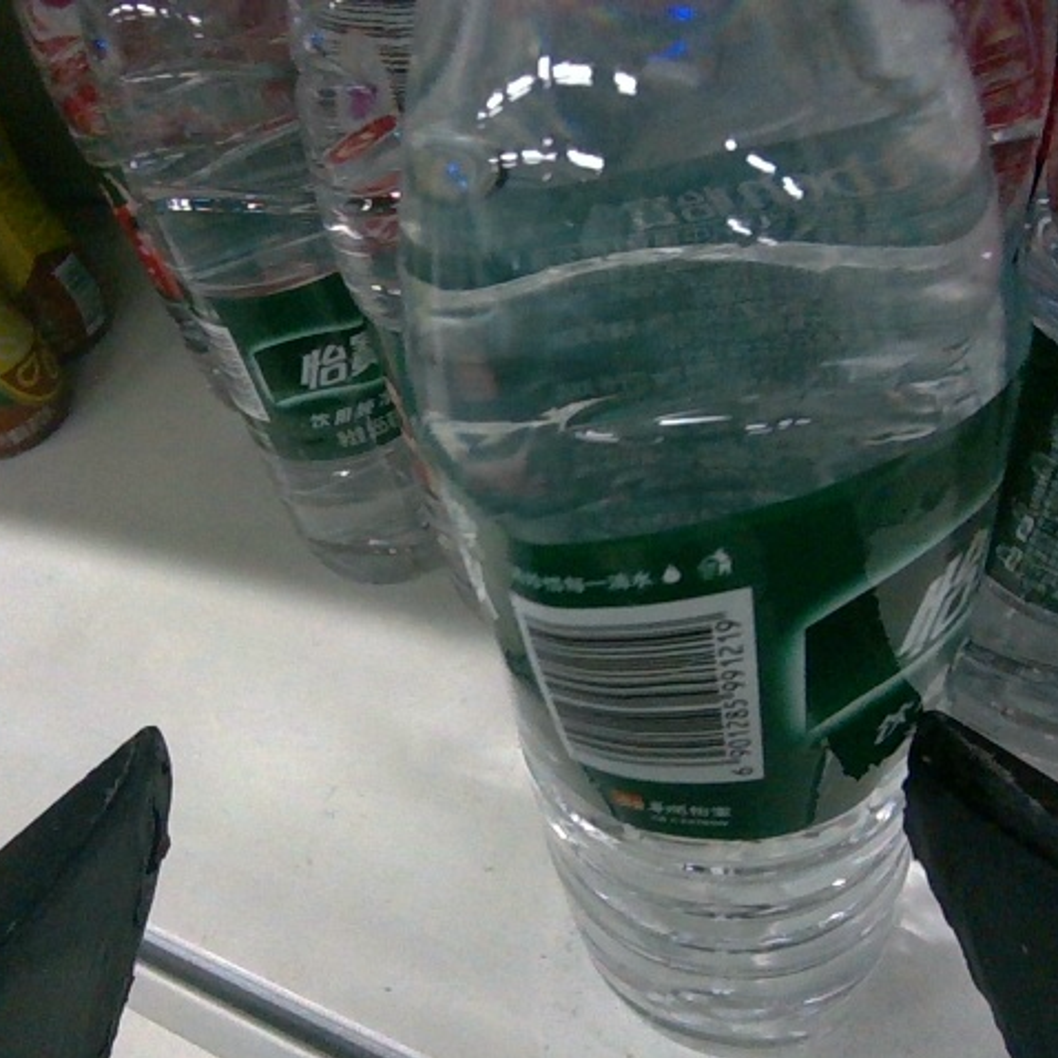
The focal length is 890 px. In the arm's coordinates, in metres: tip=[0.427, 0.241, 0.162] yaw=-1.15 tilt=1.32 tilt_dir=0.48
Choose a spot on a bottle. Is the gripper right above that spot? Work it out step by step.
Bottle: pixel (1054, 647)
Where the gripper would land: (526, 750)
Offset right in the picture ≈ 0.096 m
Offset up in the picture ≈ 0.056 m
Picture right, in the arm's axes = (cos(yaw), sin(yaw)) = (cos(-1.15), sin(-1.15)) = (0.408, -0.913)
Picture up, in the arm's axes = (-sin(yaw), cos(yaw)) = (0.913, 0.408)
Move = offset right × picture right + offset up × picture up = 0.096 × (0.408, -0.913) + 0.056 × (0.913, 0.408) = (0.090, -0.065) m
Target = tip + move = (0.427, 0.241) + (0.090, -0.065) = (0.517, 0.176) m
Distance to move = √(0.090² + (-0.065)²) = 0.111 m
Lined up (within 0.02 m)? 0.111 ≥ 0.02, so no
